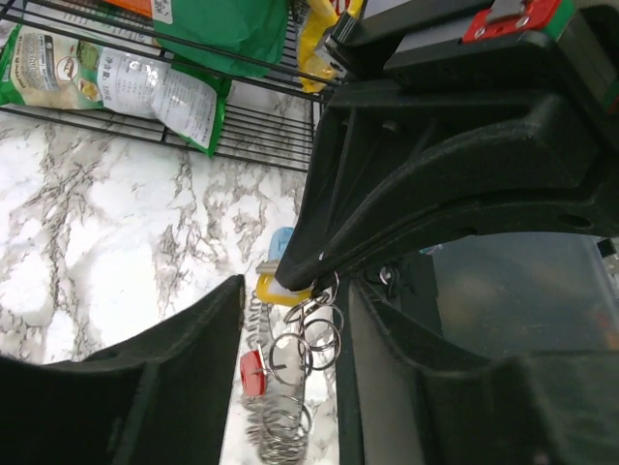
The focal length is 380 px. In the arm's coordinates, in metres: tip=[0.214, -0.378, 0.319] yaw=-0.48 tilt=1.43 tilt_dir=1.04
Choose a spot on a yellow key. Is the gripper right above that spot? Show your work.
Yellow key: pixel (269, 291)
Going straight down, the gripper lands at: (288, 295)
Error right in the picture ≈ -0.005 m
Error up in the picture ≈ 0.009 m
Picture right, in the arm's axes = (cos(yaw), sin(yaw)) = (cos(-0.48), sin(-0.48)) = (0.887, -0.462)
Picture up, in the arm's axes = (-sin(yaw), cos(yaw)) = (0.462, 0.887)
Move = error right * picture right + error up * picture up = -0.005 * (0.887, -0.462) + 0.009 * (0.462, 0.887) = (0.000, 0.010) m
Target = tip + move = (0.214, -0.378) + (0.000, 0.010) = (0.214, -0.368) m
Distance to move = sqrt(0.000^2 + 0.010^2) = 0.010 m
Lined up (within 0.02 m)? 0.010 < 0.02, so yes
